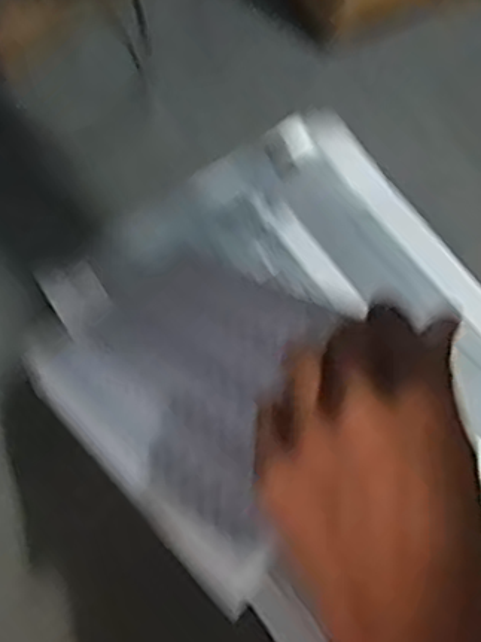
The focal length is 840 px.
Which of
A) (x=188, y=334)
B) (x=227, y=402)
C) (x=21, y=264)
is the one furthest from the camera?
(x=21, y=264)

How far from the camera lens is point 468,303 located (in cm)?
67.2

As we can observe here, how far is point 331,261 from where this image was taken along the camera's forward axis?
2.198 ft

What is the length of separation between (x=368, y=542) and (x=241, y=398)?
126mm

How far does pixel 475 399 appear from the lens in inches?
24.92

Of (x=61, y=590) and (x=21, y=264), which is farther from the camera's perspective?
(x=21, y=264)

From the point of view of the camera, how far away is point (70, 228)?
2.146ft

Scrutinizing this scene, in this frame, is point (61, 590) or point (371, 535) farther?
point (61, 590)

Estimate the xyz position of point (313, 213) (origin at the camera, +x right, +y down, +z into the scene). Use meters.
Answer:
(0.059, -0.087, 0.682)

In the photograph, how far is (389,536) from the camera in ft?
0.97

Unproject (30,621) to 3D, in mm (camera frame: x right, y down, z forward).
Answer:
(-134, 189, 547)

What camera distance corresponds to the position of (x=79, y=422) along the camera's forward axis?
460 mm

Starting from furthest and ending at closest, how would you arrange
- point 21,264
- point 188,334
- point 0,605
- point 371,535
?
point 21,264, point 0,605, point 188,334, point 371,535

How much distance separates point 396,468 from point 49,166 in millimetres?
466

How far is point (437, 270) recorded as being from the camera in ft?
2.22

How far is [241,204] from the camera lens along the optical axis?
66.7 centimetres

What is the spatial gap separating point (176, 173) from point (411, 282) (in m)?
0.21

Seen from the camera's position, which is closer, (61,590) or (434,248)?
(61,590)

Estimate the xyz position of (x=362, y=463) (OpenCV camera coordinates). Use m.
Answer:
(0.041, 0.048, 0.296)

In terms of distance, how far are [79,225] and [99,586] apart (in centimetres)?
26.5

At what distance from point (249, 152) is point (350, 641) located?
0.47 meters

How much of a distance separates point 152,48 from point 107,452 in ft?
1.45

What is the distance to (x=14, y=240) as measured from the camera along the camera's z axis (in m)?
0.65
